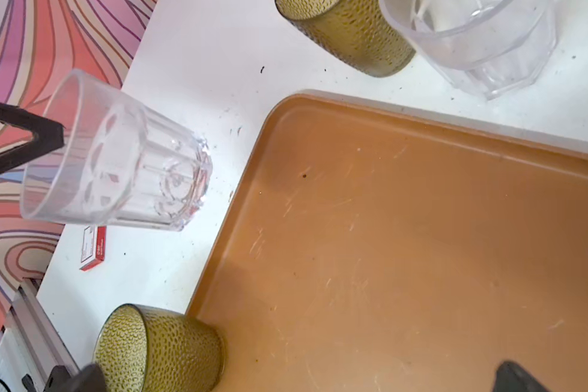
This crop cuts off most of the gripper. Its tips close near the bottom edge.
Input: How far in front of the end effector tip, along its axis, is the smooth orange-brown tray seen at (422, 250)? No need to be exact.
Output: around 138 mm
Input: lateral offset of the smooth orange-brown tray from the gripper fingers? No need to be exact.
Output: right by 84 mm
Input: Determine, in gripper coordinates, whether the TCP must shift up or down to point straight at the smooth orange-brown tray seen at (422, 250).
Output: down
